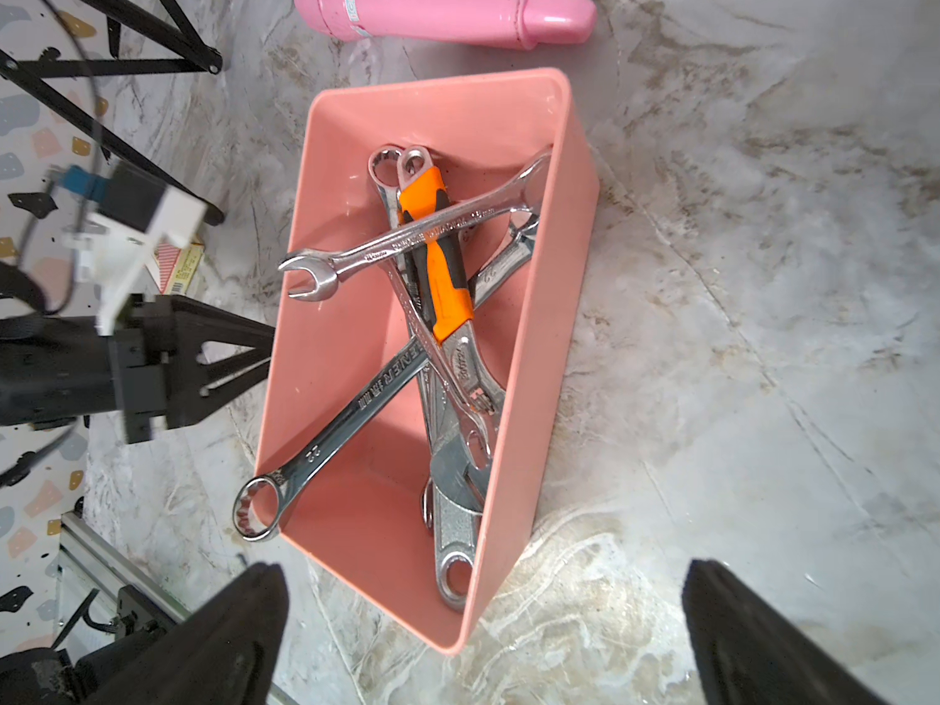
(1) Report the distance the storage box at (x=485, y=119) lies ahead of the fingertips along the gripper's heading.
Solution: The storage box at (x=485, y=119) is 17.3 centimetres ahead.
(2) Shift needed to aim at the storage box at (x=485, y=119), excluding any forward motion?
Solution: Move 0.3 centimetres to the left and 8.6 centimetres up to align with the storage box at (x=485, y=119).
